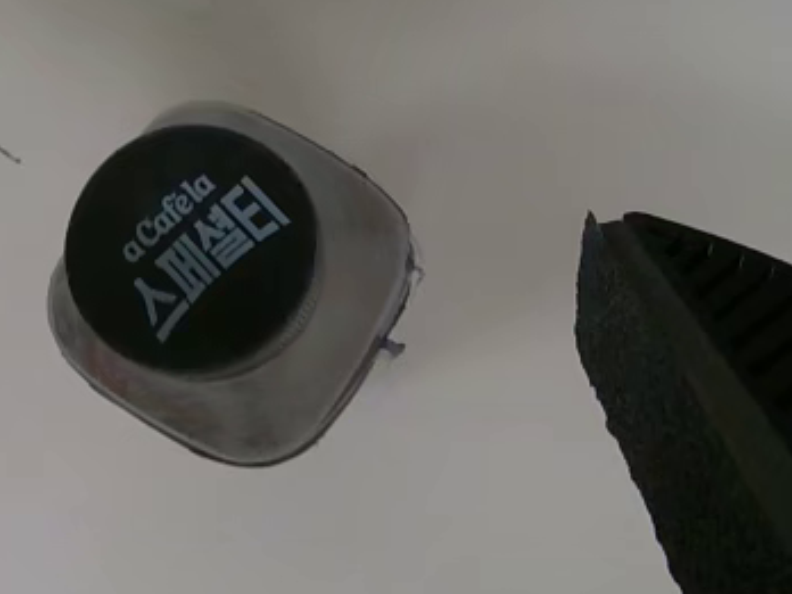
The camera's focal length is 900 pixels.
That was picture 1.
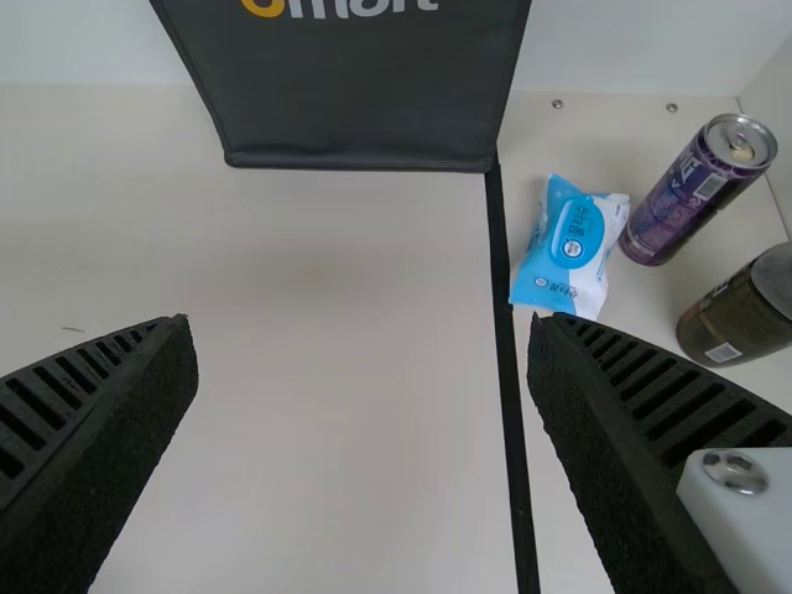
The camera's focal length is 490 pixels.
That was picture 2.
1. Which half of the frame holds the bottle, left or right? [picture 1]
Left
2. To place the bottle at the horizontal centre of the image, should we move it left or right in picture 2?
Left
